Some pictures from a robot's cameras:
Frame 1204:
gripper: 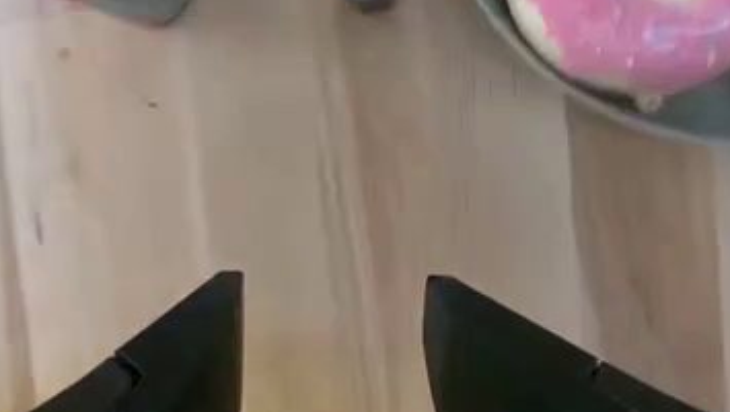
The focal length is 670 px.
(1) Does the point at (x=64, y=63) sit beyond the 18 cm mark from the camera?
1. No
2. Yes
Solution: 2
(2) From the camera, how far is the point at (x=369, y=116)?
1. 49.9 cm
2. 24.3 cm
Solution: 2
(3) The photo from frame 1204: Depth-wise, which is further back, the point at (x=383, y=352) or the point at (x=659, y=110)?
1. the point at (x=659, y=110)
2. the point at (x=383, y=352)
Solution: 2
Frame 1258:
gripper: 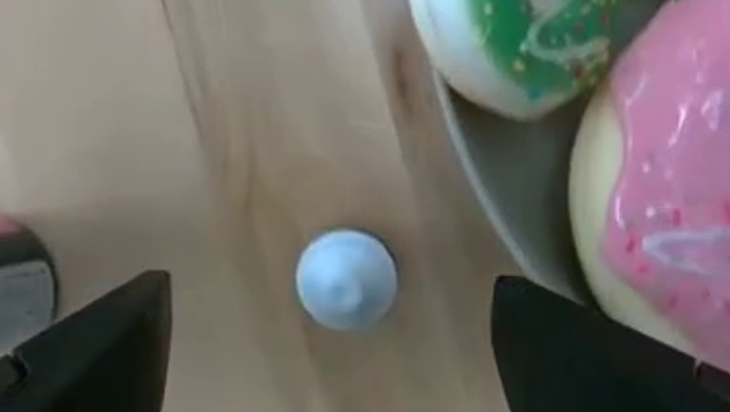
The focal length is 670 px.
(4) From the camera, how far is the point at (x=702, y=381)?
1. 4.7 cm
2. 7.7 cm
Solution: 2
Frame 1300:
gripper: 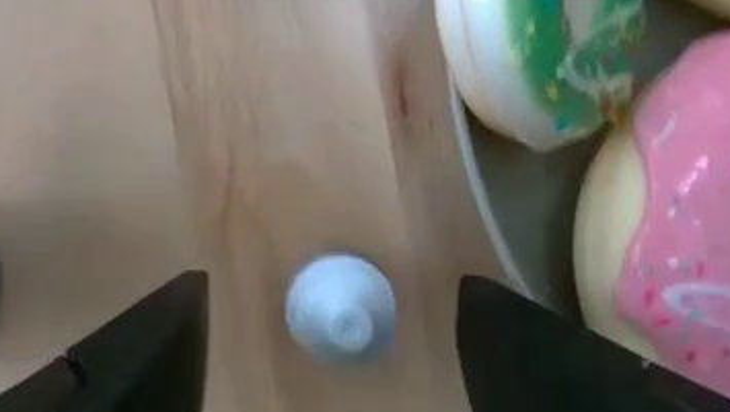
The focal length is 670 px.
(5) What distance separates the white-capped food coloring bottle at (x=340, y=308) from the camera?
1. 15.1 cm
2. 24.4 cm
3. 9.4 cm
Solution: 3
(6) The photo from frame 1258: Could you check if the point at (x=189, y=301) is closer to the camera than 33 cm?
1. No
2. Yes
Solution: 2
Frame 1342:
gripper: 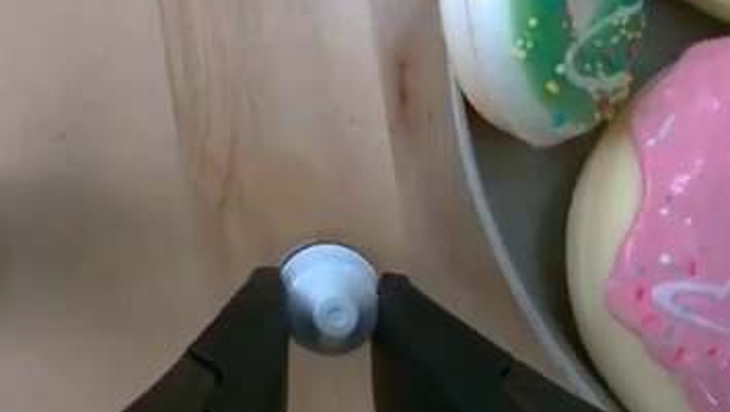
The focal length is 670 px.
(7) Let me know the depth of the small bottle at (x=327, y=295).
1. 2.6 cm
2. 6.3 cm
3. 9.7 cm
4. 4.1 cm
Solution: 3
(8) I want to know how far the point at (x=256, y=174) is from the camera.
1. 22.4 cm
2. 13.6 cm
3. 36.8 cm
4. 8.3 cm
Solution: 2
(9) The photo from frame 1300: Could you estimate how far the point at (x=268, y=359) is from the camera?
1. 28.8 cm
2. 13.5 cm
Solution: 2
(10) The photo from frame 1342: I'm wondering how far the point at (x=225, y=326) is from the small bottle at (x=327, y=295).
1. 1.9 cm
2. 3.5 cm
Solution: 1
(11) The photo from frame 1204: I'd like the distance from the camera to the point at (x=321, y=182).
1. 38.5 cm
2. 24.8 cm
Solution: 2
